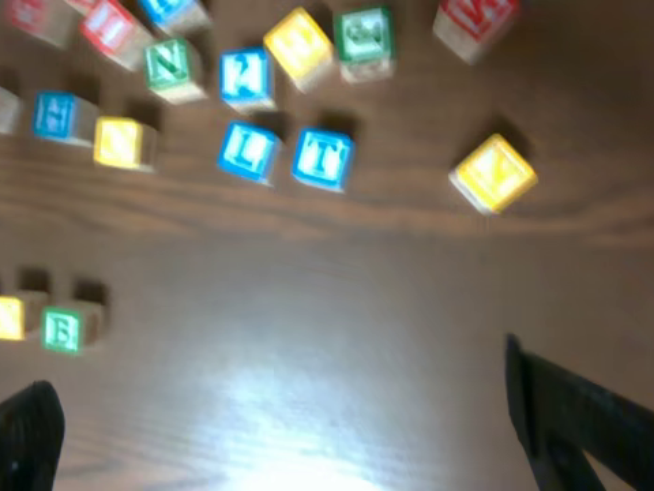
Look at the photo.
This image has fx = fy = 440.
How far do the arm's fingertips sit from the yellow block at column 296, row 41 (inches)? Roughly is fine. 9 in
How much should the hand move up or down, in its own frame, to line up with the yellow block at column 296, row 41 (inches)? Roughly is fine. 3 in up
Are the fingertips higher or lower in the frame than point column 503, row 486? higher
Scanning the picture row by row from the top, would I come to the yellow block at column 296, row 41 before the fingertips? yes
